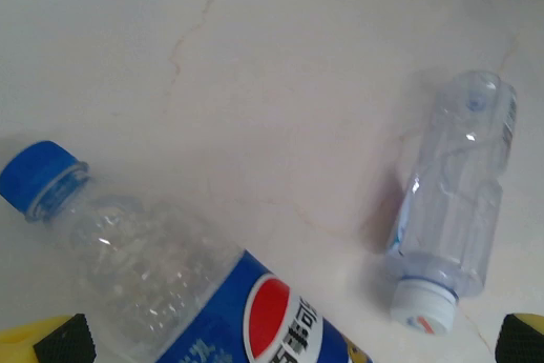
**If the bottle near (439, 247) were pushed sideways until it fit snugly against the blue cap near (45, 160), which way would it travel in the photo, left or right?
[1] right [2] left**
[2] left

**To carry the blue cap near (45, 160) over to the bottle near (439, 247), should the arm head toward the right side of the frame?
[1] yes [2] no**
[1] yes

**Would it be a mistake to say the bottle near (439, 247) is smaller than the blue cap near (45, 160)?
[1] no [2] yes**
[2] yes

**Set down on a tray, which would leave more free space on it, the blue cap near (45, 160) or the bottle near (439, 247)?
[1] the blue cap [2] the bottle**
[1] the blue cap

